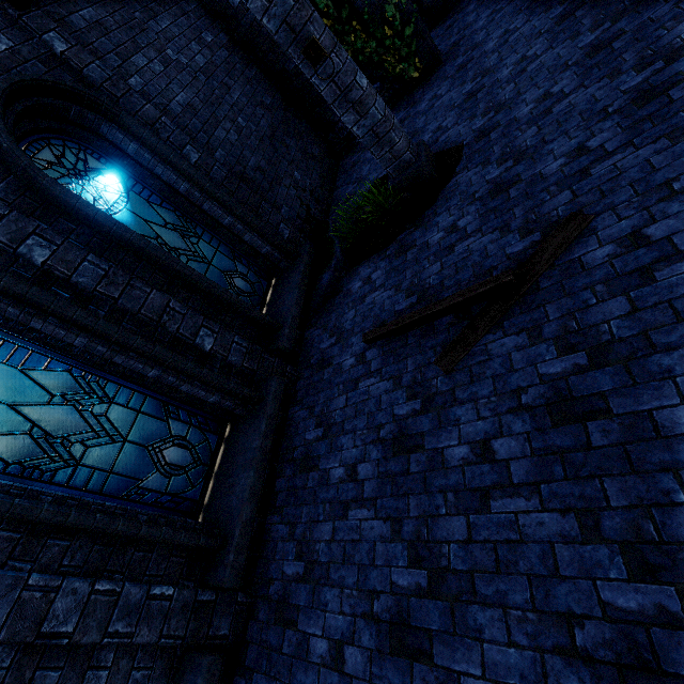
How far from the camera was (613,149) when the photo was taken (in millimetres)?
3379

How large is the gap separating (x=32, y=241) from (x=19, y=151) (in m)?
0.96

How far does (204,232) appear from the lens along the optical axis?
19.1 feet

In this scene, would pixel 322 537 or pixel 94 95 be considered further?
pixel 94 95

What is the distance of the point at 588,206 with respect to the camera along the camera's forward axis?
129 inches

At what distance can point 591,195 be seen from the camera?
3305 millimetres

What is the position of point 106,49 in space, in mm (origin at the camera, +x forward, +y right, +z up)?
(5215, -3593, 4457)

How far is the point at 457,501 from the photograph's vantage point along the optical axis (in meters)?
2.79

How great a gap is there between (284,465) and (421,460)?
220 cm

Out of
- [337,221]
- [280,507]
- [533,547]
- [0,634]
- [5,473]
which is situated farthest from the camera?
[337,221]

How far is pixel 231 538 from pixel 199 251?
424cm

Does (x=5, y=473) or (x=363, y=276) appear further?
(x=363, y=276)

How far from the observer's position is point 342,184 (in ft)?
28.3

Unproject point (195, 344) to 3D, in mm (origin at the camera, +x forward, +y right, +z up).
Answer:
(4527, -1945, -35)

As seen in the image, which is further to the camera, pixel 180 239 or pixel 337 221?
pixel 337 221

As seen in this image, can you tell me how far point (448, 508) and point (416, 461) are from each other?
0.52 meters

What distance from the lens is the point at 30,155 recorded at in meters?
4.28

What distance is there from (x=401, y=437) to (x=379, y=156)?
4.16 meters

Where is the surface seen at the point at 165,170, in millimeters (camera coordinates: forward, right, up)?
(5168, -2673, 2592)

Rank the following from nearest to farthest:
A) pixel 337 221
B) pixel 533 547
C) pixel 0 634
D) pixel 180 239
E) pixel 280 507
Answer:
pixel 533 547
pixel 0 634
pixel 280 507
pixel 180 239
pixel 337 221

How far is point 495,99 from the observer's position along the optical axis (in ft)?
17.7

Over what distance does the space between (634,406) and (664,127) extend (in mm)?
2700

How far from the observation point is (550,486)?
239cm
